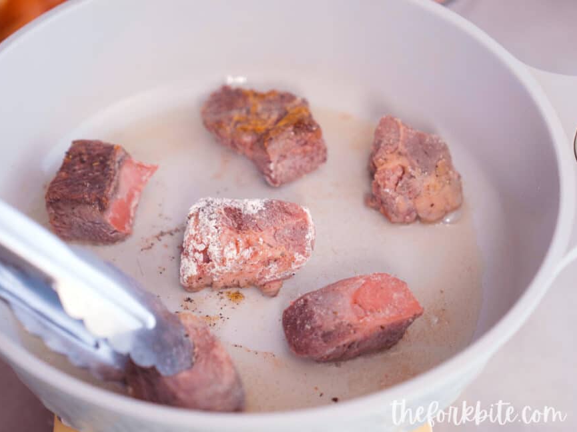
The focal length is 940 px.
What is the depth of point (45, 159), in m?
0.414
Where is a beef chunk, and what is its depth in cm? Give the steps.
Location: (349, 317)
Edge pixels: (285, 335), (416, 301)
Apparent span = √((416 - 285)² + (335 - 301)²) = 135 px
Actual span ≈ 5.0 cm
Distance = focal length · actual span / apparent span = 940 · 5.0 / 135 = 34.8 cm
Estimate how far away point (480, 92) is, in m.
0.400
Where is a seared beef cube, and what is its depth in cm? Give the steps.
Location: (245, 243)
Edge pixels: (182, 253), (315, 233)
Apparent span = √((315 - 182)² + (253 - 233)²) = 134 px
Actual span ≈ 5.3 cm
Distance = focal length · actual span / apparent span = 940 · 5.3 / 134 = 37.2 cm
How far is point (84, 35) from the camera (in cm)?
40.9
